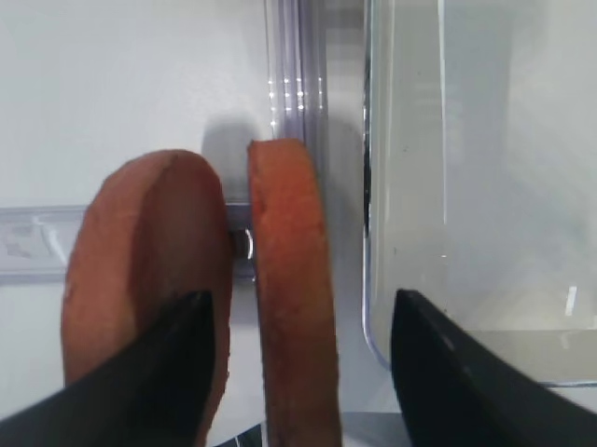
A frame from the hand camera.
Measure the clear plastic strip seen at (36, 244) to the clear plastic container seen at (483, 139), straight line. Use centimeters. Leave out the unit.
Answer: 18.9
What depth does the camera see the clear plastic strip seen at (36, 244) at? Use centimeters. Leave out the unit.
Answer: 19.8
